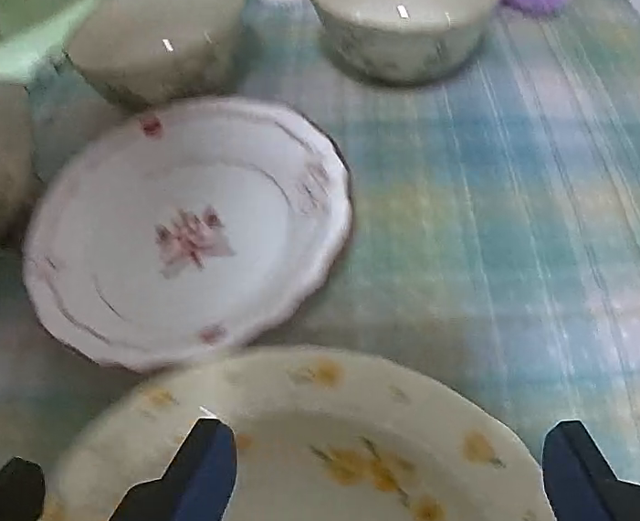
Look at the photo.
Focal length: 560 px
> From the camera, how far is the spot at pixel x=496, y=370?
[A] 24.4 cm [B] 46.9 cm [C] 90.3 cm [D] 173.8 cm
[A]
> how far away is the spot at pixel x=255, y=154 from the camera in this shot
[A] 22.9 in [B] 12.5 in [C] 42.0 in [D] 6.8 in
[B]
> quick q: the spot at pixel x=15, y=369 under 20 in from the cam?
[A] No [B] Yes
[B]
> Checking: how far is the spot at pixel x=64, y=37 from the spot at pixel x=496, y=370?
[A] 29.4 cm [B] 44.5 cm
[B]
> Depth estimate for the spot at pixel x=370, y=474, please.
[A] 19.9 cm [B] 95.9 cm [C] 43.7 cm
[A]
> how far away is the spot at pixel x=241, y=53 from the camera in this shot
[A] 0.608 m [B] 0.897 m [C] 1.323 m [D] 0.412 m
[D]
